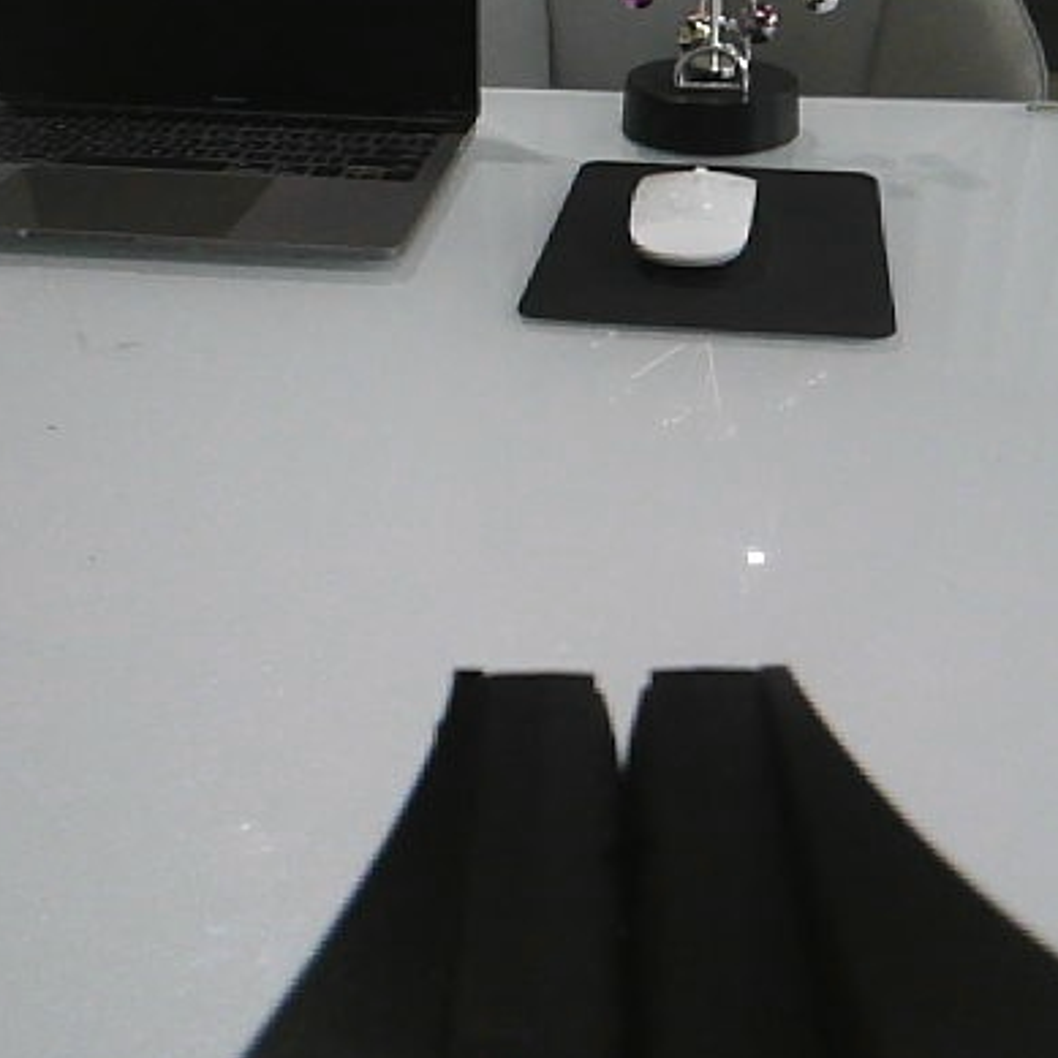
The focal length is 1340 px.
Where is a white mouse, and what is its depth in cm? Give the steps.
Pixel: (692, 216)
Opposite edges: (629, 216), (752, 216)
Apparent size = 752 - 629 = 123 px
Physical size ≈ 5.7 cm
Depth = focal length · physical size / apparent size = 1340 · 5.7 / 123 = 62.1 cm
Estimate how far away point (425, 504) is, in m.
0.46
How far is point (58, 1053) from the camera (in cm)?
27.8
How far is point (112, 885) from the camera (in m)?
0.32
